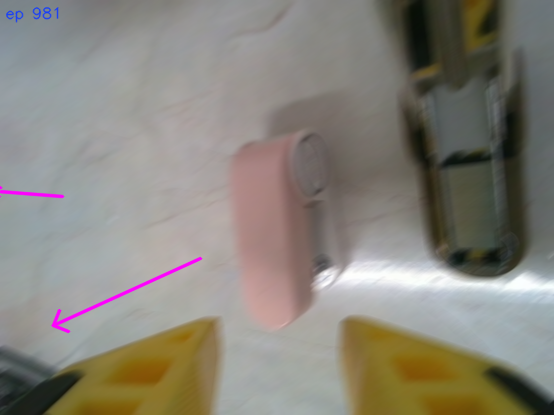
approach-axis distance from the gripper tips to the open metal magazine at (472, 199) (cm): 1.8
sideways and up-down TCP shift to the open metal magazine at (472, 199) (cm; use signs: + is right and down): (5.4, -3.3)
